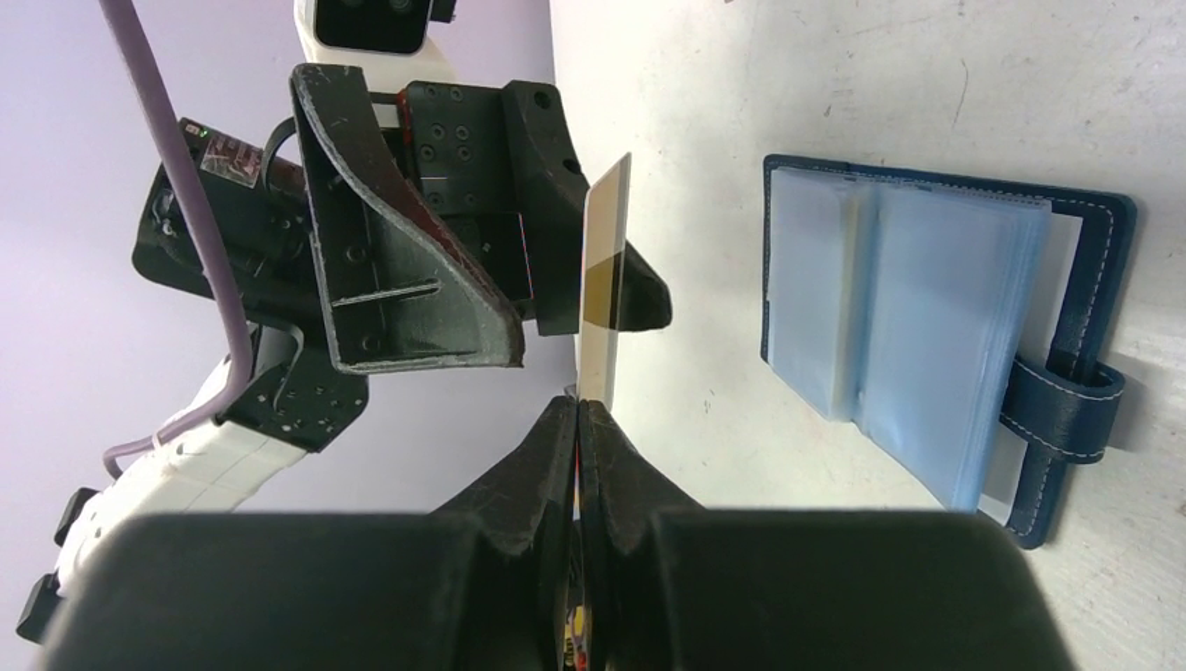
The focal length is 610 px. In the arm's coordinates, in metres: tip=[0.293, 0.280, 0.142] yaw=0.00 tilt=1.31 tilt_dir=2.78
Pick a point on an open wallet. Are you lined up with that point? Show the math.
Open wallet: at (951, 337)
Going straight down, the gripper lands at: (964, 342)
Gap right in the picture ~ -0.005 m
Gap up in the picture ~ -0.001 m
Picture right, in the arm's axes = (cos(yaw), sin(yaw)) = (cos(0.00), sin(0.00)) = (1.000, 0.000)
Picture up, in the arm's axes = (-sin(yaw), cos(yaw)) = (0.000, 1.000)
Move = gap right * picture right + gap up * picture up = -0.005 * (1.000, 0.000) + (-0.001) * (0.000, 1.000) = (-0.005, -0.001) m
Goal = tip + move = (0.293, 0.280) + (-0.005, -0.001) = (0.288, 0.279) m
Distance to move = sqrt((-0.005)**2 + (-0.001)**2) = 0.005 m
Lined up (within 0.02 m)? 0.005 < 0.02, so yes
